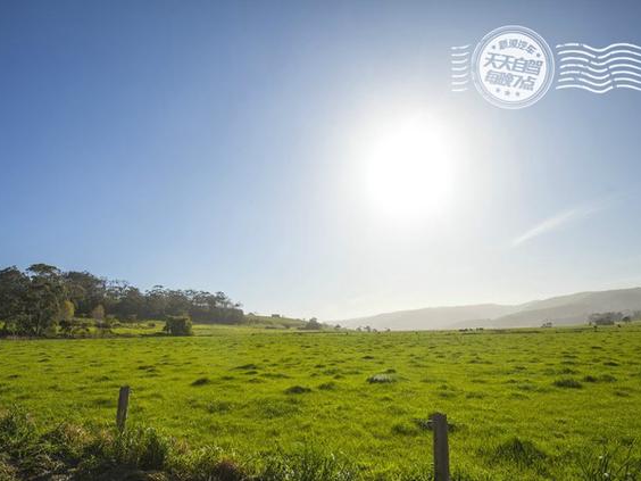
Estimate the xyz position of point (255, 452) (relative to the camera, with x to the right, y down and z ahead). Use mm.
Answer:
(-2209, 7143, 12042)

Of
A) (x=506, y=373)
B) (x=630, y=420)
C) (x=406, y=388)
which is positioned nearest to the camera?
(x=630, y=420)

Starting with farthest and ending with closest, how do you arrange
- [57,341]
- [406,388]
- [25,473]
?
1. [57,341]
2. [406,388]
3. [25,473]

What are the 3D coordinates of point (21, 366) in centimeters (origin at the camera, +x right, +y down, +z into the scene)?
(-2714, 1151, 3194)

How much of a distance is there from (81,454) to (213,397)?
10.0 m

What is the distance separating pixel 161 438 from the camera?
9.99 m

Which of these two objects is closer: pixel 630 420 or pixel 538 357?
pixel 630 420

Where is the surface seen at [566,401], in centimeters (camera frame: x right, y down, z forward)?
(1234, 816, 1836)

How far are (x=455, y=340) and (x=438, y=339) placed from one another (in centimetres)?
415

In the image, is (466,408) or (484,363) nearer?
(466,408)

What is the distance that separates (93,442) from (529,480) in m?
12.7

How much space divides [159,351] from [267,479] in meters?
43.5

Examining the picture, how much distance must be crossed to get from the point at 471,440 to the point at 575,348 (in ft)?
122

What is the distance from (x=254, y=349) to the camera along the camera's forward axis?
5007 centimetres

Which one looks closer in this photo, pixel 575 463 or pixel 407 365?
pixel 575 463

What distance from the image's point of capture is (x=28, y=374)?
2773 cm

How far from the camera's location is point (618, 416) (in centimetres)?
1577

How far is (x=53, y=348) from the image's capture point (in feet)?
160

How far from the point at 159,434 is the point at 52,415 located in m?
10.1

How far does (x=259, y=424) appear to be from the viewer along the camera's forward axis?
15421 mm

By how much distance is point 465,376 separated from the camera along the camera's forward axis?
81.9 feet

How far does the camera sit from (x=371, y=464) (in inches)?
436

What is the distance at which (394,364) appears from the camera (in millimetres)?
31518
